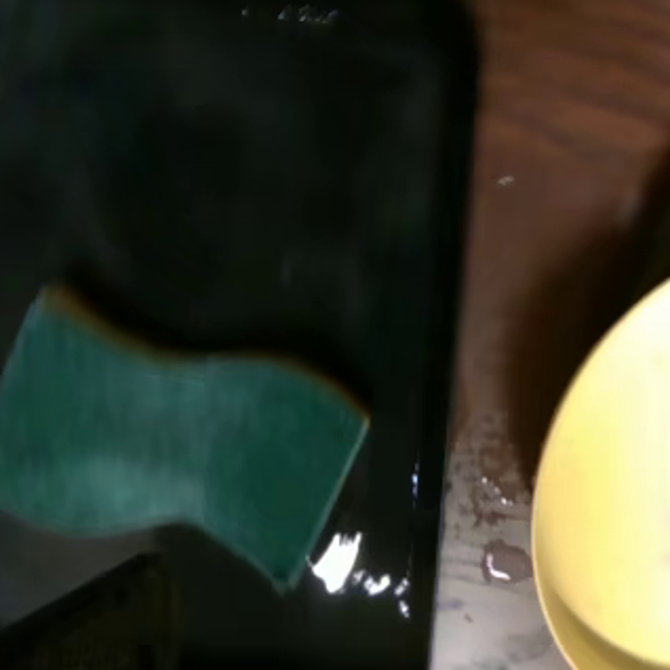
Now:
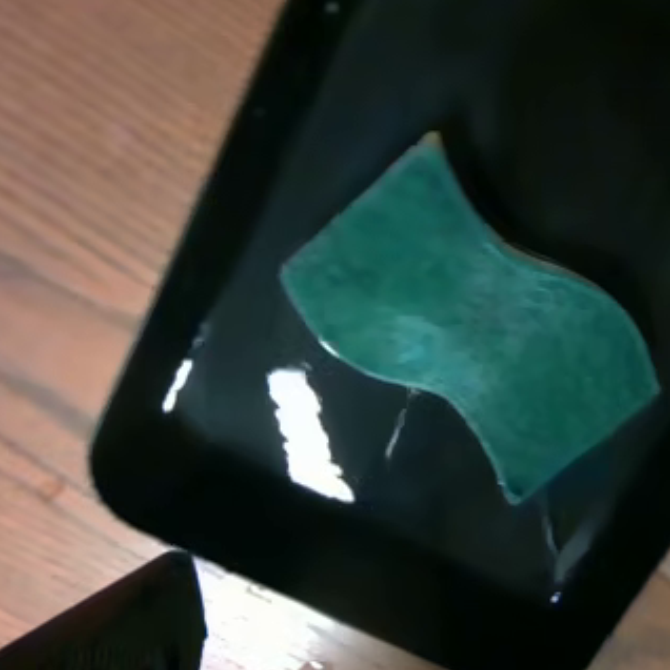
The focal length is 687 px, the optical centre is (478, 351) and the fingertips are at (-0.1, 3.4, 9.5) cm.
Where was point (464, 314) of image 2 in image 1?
[143, 442]
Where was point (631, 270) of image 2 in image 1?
[304, 324]
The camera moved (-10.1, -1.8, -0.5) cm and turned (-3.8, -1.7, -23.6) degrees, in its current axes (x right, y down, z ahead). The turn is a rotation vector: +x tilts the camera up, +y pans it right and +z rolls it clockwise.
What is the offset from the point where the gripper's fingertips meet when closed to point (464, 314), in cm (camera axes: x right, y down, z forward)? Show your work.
Match in image 1: (143, 442)
Lens distortion: small
Corrected for the turn = (143, 442) rotated by (3.8, 1.7, 23.6) degrees = (168, 261)
Parallax in x = 168 - 464 = -296 px
Pixels from centre = 168 - 478 = -310 px
Depth = (focal length * move right - pixels from centre * move ahead) / parallax = (687 * (-10.1) - (-310) * (-0.5)) / (-296) = (-6938.7 - 155) / (-296) = -7093.7 / (-296) = 24.0 cm
Right of the camera = (x - centre x) * depth / focal length = (464 - 478) * 24.0 / 687 = -0.5 cm
Down from the camera = (y - centre y) * depth / focal length = (314 - 351) * 24.0 / 687 = -1.3 cm
From the fingertips = (right, down, depth) - fingertips = (-0.5, -1.3, 24.0) - (-0.1, 3.4, 9.5) = (-0.4, -4.7, 14.5) cm
Between the fingers? no
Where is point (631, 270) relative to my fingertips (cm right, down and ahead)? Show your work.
Match in image 1: (304, 324)
Lens distortion: small
Corrected for the turn = (304, 324) rotated by (3.8, 1.7, 23.6) degrees = (358, 216)
Parallax in x = 358 - 631 = -273 px
Pixels from centre = 358 - 478 = -120 px
Depth = (focal length * move right - pixels from centre * move ahead) / parallax = (687 * (-10.1) - (-120) * (-0.5)) / (-273) = (-6938.7 - 60) / (-273) = -6998.7 / (-273) = 25.6 cm
Right of the camera = (x - centre x) * depth / focal length = (631 - 478) * 25.6 / 687 = 5.7 cm
Down from the camera = (y - centre y) * depth / focal length = (270 - 351) * 25.6 / 687 = -3.0 cm
From the fingertips = (right, down, depth) - fingertips = (5.7, -3.0, 25.6) - (-0.1, 3.4, 9.5) = (5.8, -6.4, 16.1) cm
Between the fingers? no
